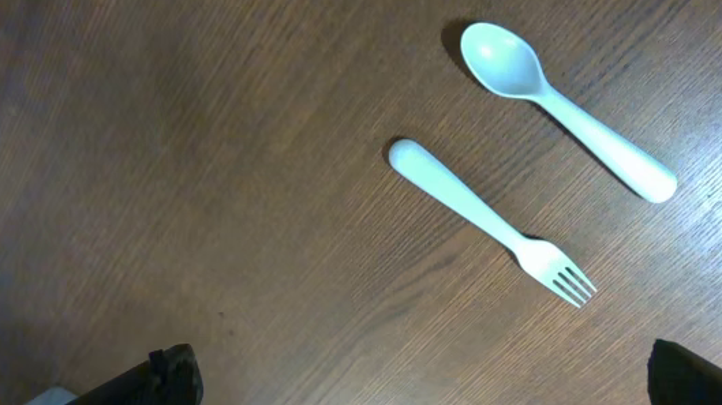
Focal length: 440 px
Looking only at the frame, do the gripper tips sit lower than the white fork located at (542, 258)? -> Yep.
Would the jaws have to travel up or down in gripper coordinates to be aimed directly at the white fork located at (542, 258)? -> You'd move down.
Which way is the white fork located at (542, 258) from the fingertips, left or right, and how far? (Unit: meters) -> Looks like 0.085 meters to the right.
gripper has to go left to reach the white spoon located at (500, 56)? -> nope
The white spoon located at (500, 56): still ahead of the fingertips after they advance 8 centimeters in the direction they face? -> yep
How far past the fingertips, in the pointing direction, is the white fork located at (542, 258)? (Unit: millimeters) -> Still 181 millimeters.
